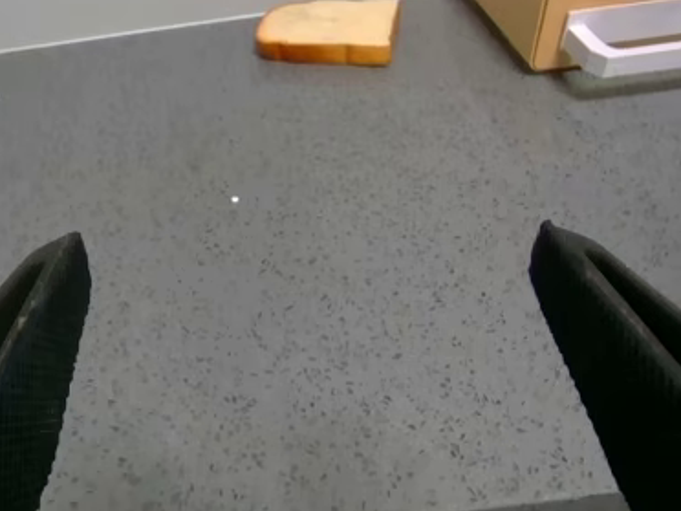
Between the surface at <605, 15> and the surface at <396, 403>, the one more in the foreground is the surface at <396, 403>.
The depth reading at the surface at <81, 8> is 61.3cm.
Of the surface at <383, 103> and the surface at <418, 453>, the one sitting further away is the surface at <383, 103>.
